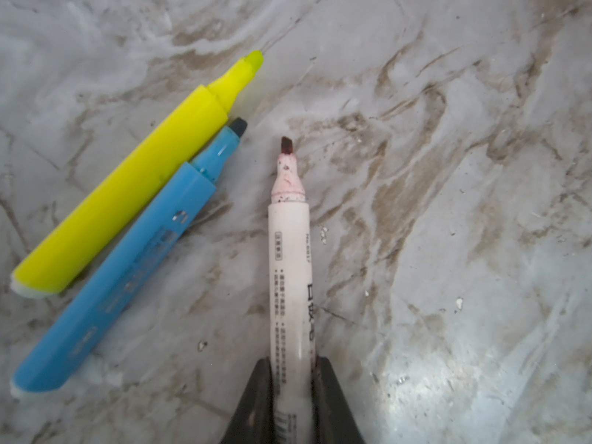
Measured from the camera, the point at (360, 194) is 10 cm away.
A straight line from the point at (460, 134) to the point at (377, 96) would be 4 cm long.
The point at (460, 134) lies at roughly 10 cm from the camera.
